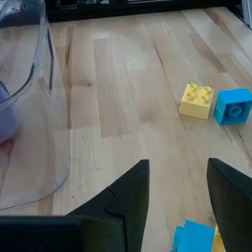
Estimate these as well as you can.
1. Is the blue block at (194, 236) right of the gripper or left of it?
right
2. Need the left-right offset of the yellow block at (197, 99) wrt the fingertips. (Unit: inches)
1.2 right
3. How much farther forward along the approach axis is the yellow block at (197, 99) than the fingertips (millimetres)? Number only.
144
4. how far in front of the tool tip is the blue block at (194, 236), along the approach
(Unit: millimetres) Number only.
12
